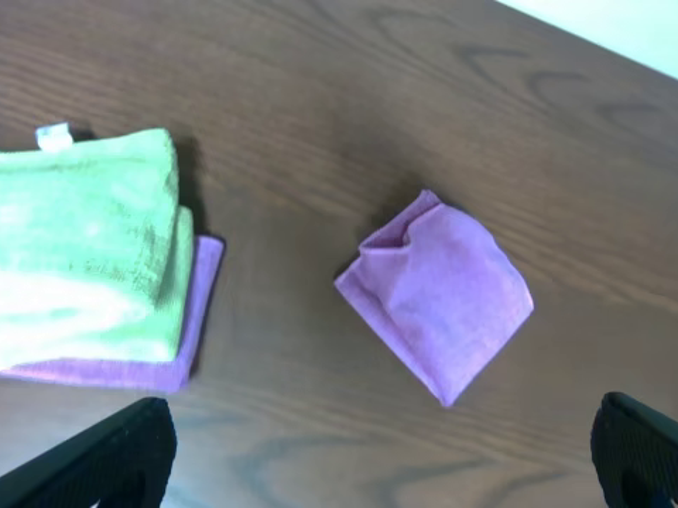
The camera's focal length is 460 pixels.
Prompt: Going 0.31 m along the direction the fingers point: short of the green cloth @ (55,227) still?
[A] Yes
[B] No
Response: B

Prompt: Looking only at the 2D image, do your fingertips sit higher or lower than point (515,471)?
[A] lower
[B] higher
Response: B

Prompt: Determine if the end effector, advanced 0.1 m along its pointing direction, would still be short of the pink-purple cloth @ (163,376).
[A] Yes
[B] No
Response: A

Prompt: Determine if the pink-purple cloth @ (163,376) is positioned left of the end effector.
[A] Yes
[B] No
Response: A

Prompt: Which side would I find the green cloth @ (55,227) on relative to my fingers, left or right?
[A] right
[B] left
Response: B

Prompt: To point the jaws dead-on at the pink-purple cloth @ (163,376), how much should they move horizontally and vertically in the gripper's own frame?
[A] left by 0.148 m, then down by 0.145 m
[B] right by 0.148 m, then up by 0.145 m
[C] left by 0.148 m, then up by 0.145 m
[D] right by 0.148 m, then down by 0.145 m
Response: A

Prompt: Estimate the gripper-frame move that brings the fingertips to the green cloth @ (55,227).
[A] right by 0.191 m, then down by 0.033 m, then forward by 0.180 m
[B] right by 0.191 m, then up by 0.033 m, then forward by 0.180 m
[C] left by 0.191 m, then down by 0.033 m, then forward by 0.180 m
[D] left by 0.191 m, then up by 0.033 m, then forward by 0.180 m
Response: C

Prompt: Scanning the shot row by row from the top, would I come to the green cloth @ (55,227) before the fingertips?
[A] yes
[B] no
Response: A

